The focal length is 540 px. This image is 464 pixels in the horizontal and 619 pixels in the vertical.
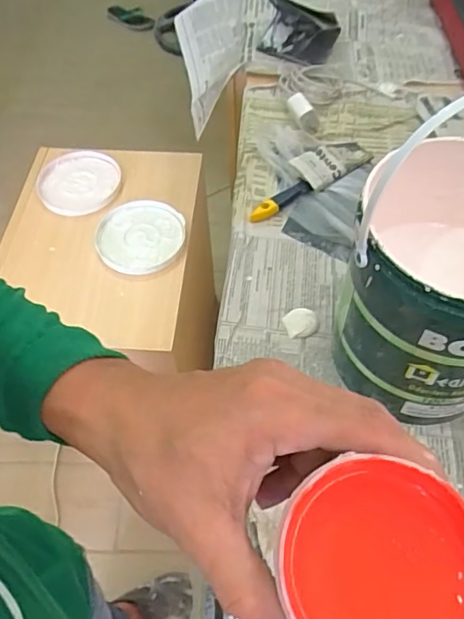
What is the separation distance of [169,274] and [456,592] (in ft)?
2.818

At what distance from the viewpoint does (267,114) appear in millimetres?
822

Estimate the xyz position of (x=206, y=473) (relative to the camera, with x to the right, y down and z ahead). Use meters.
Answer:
(-0.011, 0.068, 0.228)

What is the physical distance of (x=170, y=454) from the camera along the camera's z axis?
9.15 inches

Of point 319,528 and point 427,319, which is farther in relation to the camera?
point 427,319

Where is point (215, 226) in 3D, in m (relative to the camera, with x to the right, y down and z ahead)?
(-0.060, -0.306, 1.993)

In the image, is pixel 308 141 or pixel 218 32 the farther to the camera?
pixel 218 32

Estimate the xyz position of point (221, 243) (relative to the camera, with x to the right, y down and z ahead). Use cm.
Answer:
(-4.0, -25.0, 202.8)

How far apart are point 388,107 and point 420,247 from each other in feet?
1.210

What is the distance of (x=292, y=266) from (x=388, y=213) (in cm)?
15.2

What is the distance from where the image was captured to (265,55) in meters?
0.905

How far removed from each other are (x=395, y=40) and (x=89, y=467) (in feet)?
3.920

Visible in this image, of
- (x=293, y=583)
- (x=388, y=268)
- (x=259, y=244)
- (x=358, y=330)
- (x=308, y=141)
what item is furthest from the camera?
(x=308, y=141)

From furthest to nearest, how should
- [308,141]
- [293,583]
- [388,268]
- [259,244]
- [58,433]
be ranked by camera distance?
[308,141] > [259,244] > [388,268] > [58,433] > [293,583]

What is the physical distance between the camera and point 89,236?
1.078m

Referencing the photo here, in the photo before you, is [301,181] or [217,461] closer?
[217,461]

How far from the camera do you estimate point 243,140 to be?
30.58 inches

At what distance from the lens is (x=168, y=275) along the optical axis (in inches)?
40.15

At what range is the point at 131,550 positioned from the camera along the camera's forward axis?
128.5cm

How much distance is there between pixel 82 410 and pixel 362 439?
0.129 metres

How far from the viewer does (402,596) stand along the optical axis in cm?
20.3

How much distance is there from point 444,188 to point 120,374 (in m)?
0.355

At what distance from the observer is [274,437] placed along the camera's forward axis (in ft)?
0.742
